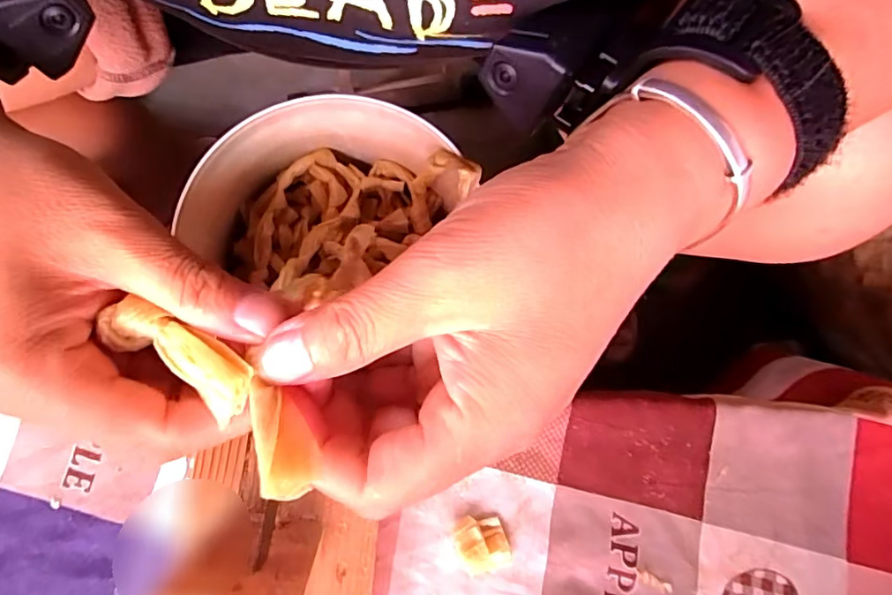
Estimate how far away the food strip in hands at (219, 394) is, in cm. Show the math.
Endpoints: (119, 301), (312, 490)
Actual span: about 7.6 cm
Apparent span = sqrt((312 - 119)^2 + (490 - 301)^2) = 270 px
Focal length: about 540 px
Depth = focal length * actual span / apparent span = 540 * 7.6 / 270 = 15.2 cm
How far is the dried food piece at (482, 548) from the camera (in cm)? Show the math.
Endpoints: (483, 516), (482, 573)
Actual span: about 2.9 cm
Apparent span = sqrt((483 - 482)^2 + (573 - 516)^2) = 57 px
Depth = focal length * actual span / apparent span = 540 * 2.9 / 57 = 27.5 cm
